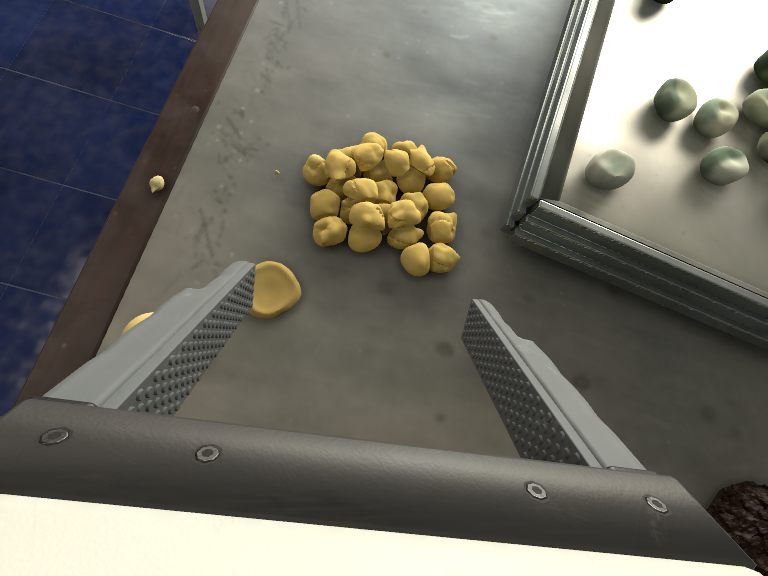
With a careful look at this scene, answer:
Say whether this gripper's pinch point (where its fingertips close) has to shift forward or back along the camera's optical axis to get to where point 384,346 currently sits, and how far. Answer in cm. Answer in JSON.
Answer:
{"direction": "forward", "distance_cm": 14.0}

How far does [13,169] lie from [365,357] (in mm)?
1312

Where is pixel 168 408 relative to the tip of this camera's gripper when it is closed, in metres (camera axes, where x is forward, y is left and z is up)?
(-0.091, 0.053, -0.028)

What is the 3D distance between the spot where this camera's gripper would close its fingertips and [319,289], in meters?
0.152

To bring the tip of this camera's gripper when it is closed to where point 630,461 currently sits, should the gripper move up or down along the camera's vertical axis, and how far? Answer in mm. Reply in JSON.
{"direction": "down", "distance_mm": 38}

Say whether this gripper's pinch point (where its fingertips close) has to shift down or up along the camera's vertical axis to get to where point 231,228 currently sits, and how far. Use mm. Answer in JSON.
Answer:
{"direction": "up", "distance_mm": 61}

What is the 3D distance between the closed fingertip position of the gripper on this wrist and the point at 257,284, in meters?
0.166

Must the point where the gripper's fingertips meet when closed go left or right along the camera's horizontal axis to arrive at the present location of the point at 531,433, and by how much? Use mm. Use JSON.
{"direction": "right", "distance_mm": 59}

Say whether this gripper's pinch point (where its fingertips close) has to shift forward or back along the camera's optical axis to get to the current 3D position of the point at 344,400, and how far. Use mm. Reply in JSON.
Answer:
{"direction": "forward", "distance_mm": 123}

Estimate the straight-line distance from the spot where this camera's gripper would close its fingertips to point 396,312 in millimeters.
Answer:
152

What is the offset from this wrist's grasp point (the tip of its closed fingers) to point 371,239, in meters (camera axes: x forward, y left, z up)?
(0.145, 0.000, 0.051)

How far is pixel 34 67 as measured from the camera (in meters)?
1.176

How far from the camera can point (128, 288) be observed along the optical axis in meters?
0.328

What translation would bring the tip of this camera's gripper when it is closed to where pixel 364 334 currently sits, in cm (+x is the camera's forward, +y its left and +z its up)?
(14.0, 0.6, -3.3)

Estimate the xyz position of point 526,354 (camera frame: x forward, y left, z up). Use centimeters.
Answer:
(15.2, -5.5, -2.6)

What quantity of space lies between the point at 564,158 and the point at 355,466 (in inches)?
15.07

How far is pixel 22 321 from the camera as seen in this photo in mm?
992

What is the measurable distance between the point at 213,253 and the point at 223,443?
0.308 m

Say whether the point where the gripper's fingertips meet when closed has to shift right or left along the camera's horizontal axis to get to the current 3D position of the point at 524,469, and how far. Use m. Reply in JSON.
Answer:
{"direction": "right", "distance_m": 0.038}

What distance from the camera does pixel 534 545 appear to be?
0.203 feet
